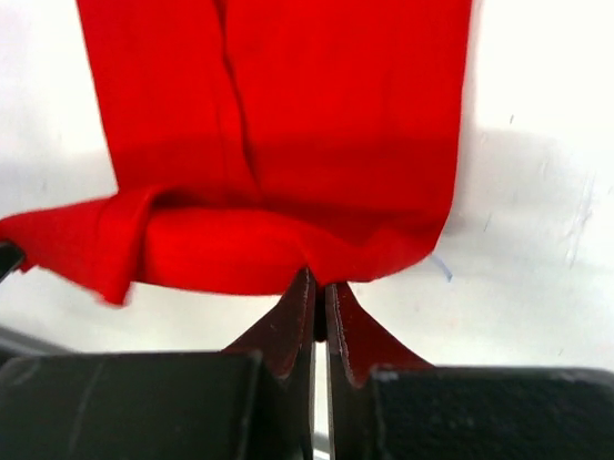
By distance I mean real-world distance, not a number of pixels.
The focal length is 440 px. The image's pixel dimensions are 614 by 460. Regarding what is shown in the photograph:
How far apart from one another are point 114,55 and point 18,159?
14.3cm

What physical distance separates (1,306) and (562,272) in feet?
1.570

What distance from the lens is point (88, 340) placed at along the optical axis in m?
0.381

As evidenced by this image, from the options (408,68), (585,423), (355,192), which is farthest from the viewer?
(355,192)

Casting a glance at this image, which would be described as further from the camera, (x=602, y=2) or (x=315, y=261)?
(x=602, y=2)

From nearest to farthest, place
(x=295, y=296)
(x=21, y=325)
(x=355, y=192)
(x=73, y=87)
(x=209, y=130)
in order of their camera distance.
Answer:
(x=295, y=296)
(x=355, y=192)
(x=209, y=130)
(x=73, y=87)
(x=21, y=325)

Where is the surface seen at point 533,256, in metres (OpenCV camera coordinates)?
(0.107, 0.012, 0.200)

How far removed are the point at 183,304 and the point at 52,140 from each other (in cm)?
15.6

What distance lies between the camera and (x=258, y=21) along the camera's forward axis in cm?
22.6

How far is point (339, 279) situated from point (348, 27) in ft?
0.438

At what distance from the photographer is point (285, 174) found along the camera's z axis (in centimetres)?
24.1

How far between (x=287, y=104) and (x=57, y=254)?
0.138m

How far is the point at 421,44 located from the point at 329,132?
0.061m

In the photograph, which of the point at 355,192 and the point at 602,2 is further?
the point at 355,192

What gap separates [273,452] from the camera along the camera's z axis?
2.05 inches

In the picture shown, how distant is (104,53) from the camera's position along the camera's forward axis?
27.9cm

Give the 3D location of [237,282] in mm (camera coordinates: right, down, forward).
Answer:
(-27, 20, 173)

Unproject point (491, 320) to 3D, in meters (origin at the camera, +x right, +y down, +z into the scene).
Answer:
(0.094, 0.046, 0.218)

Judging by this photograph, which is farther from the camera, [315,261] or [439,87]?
[439,87]

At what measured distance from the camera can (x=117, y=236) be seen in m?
0.192

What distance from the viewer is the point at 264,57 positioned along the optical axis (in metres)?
0.231

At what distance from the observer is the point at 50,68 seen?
0.307 metres

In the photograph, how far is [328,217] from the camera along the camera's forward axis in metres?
0.232
